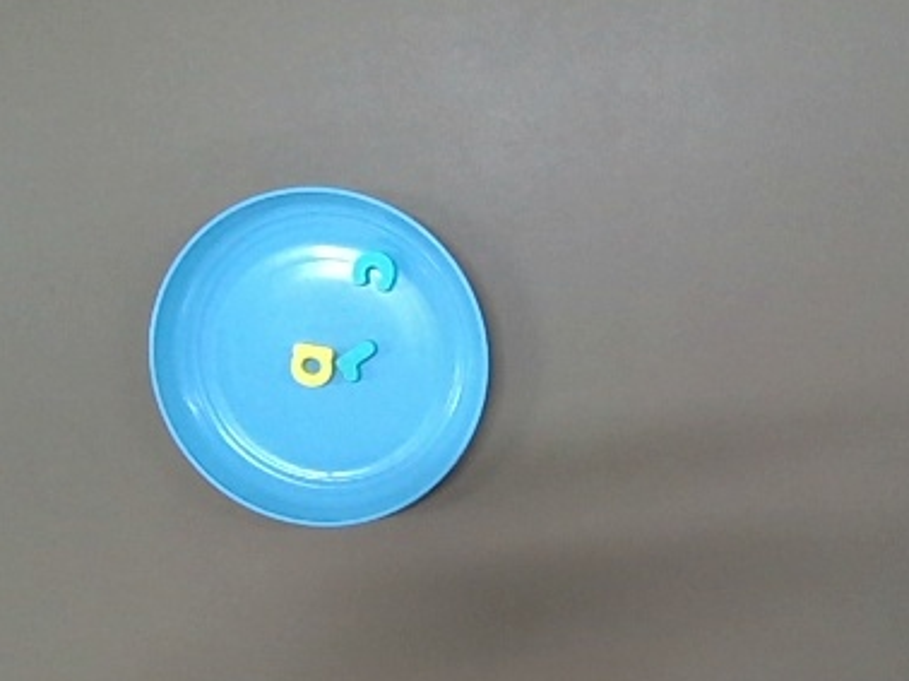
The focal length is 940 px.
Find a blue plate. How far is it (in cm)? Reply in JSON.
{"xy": [318, 330], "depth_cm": 55.3}
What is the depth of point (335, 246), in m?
0.54
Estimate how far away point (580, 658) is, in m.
0.59
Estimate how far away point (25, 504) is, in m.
0.58
